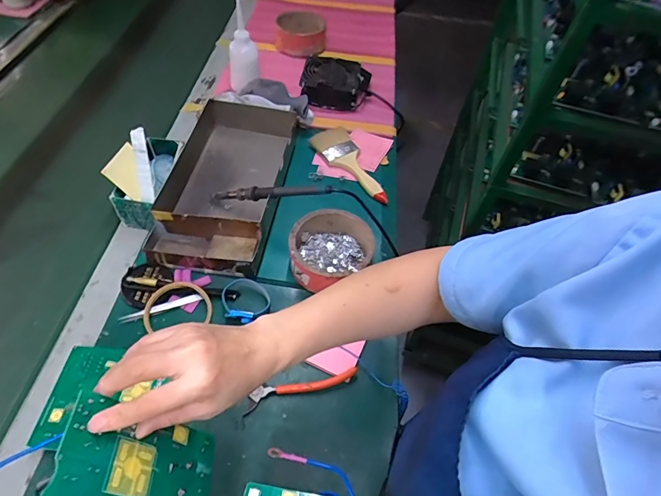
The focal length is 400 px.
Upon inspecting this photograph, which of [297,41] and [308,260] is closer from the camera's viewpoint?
[308,260]

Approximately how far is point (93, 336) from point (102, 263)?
0.387ft

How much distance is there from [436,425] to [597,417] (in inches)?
4.79

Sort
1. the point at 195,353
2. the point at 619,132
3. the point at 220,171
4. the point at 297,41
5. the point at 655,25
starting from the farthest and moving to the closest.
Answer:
1. the point at 297,41
2. the point at 220,171
3. the point at 619,132
4. the point at 655,25
5. the point at 195,353

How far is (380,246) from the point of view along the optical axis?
2.109ft

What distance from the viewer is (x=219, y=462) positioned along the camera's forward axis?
0.454 metres

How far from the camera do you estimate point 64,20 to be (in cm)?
104.5

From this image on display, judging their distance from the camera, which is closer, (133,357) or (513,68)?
(133,357)

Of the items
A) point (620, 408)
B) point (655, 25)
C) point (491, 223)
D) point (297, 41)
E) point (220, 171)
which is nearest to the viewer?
point (620, 408)

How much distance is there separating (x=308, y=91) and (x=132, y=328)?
566mm

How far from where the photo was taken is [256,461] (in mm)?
461

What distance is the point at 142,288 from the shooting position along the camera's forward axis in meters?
0.559

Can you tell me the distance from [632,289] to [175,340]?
0.898 ft

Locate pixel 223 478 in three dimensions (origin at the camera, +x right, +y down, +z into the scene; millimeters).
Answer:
(-118, 255, 447)

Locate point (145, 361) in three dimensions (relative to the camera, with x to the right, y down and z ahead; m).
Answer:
(-0.122, 0.075, 0.267)

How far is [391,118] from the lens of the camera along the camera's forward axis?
860 millimetres

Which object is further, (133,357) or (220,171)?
(220,171)

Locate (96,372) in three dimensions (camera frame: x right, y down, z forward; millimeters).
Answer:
(-278, 148, 480)

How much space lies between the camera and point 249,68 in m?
0.808

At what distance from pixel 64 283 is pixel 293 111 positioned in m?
0.459

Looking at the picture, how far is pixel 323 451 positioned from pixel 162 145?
1.732ft

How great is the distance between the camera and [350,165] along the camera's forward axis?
74.3cm

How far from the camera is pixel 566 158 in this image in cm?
72.0
